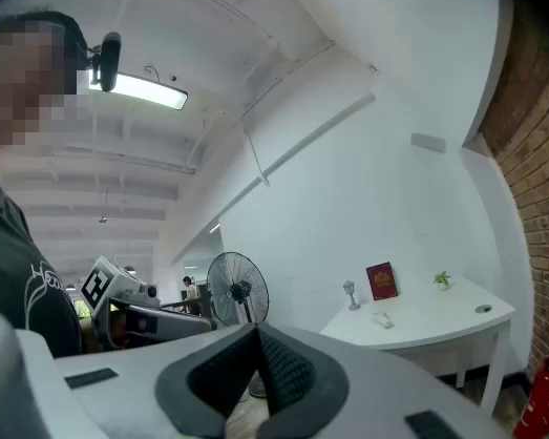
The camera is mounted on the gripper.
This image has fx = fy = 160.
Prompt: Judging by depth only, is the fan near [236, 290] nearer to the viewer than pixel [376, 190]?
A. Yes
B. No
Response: B

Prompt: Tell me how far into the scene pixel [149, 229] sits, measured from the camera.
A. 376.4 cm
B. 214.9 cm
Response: A

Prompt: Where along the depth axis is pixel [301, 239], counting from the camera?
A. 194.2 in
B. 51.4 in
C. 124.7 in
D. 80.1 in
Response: B

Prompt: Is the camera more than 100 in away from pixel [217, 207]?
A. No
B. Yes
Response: A

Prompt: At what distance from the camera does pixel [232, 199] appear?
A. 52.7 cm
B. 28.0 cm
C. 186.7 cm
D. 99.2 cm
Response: C

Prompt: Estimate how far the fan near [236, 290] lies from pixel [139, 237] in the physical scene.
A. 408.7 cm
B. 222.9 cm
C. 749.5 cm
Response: A

